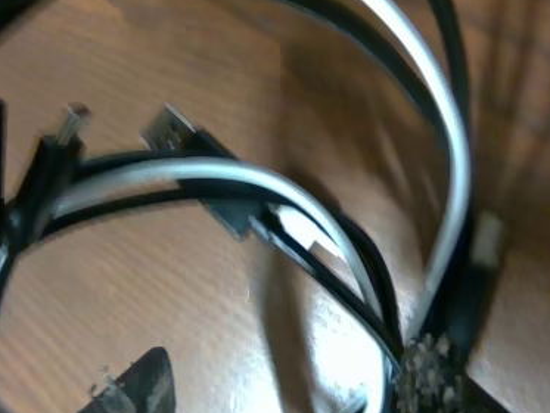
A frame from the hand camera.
In this image, the depth of the point at [509, 6] is roughly 13 cm.
In this image, the point at [106, 320] is behind the point at [392, 44] by roughly 6 cm.
The distance from the point at [541, 394] to the point at [392, 44] is 11 cm.
